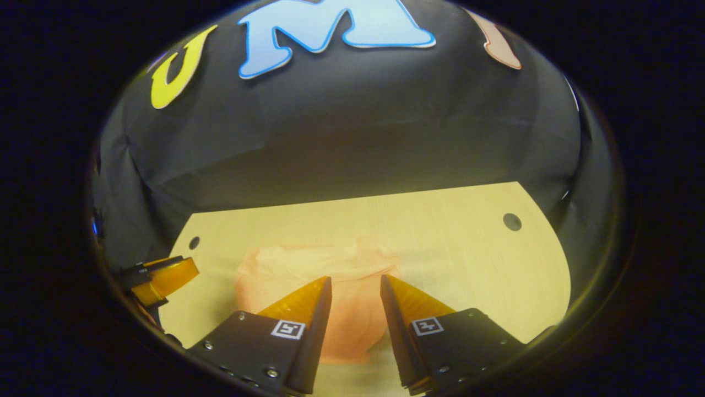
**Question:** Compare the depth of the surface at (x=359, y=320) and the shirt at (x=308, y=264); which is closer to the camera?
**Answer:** surface at (x=359, y=320)

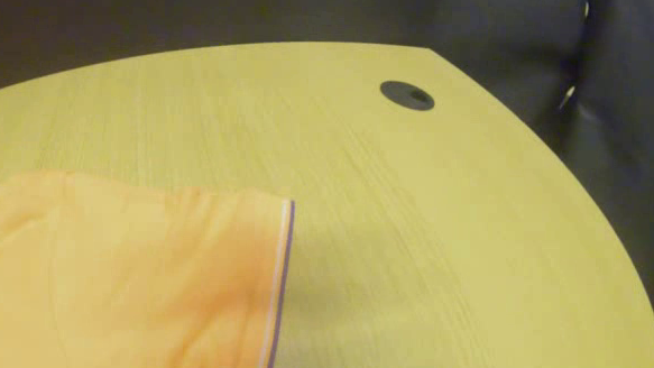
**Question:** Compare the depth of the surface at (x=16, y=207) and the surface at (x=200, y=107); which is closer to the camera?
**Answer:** surface at (x=16, y=207)

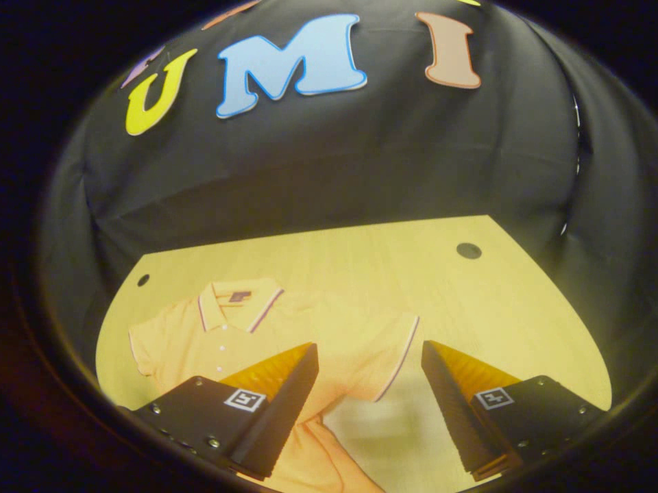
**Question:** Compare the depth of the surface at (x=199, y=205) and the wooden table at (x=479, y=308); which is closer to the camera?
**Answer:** wooden table at (x=479, y=308)

